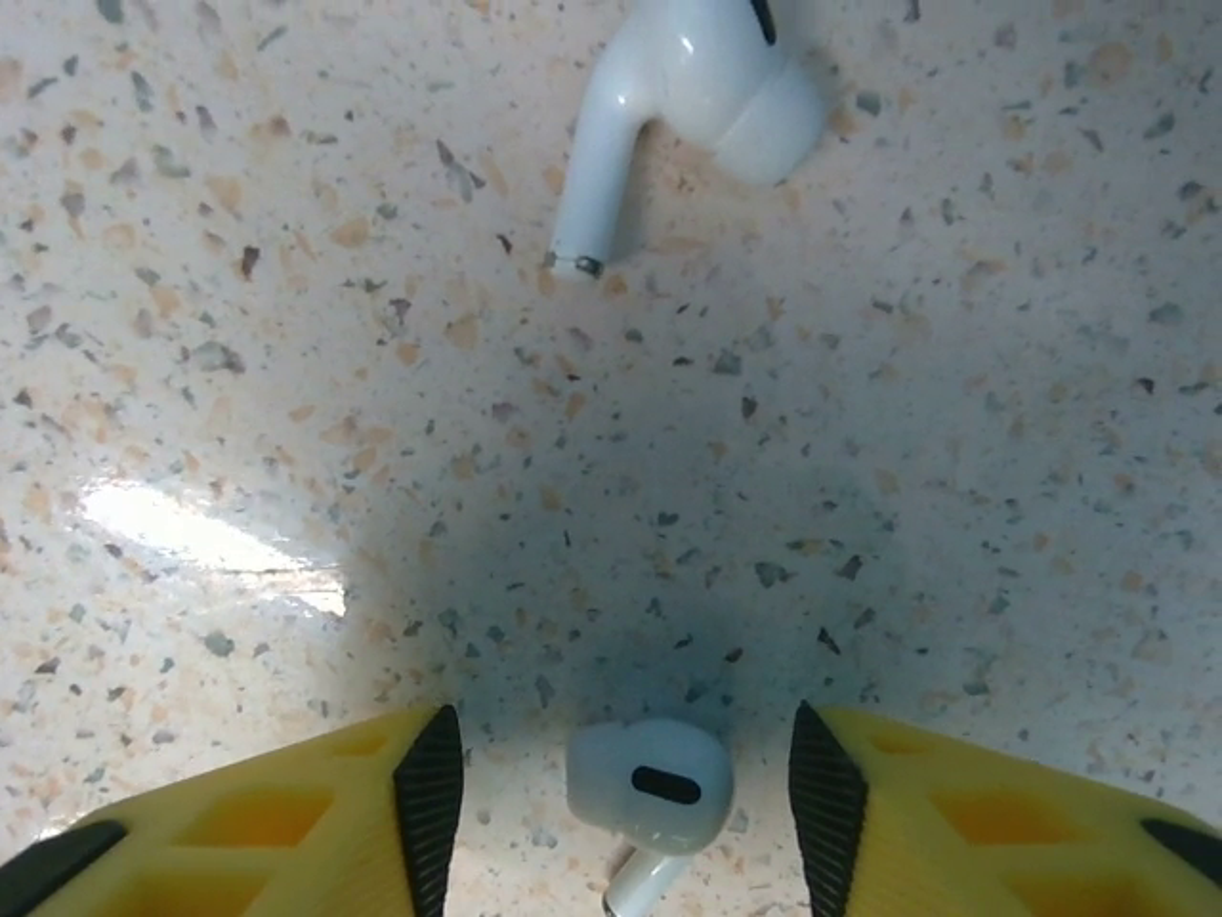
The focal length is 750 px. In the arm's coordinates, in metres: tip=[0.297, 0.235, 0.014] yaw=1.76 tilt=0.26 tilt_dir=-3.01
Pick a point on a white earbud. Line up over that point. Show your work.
White earbud: at (652, 782)
Where the gripper would land: (624, 744)
Offset right in the picture ≈ 0.003 m
Offset up in the picture ≈ -0.003 m
Picture right, in the arm's axes = (cos(yaw), sin(yaw)) = (cos(1.76), sin(1.76)) = (-0.188, 0.982)
Picture up, in the arm's axes = (-sin(yaw), cos(yaw)) = (-0.982, -0.188)
Move = offset right * picture right + offset up * picture up = 0.003 * (-0.188, 0.982) + (-0.003) * (-0.982, -0.188) = (0.002, 0.004) m
Goal = tip + move = (0.297, 0.235) + (0.002, 0.004) = (0.299, 0.239) m
Length of the move = sqrt(0.002^2 + 0.004^2) = 0.004 m
Lined up before moving (within 0.02 m)? 0.004 < 0.02, so yes
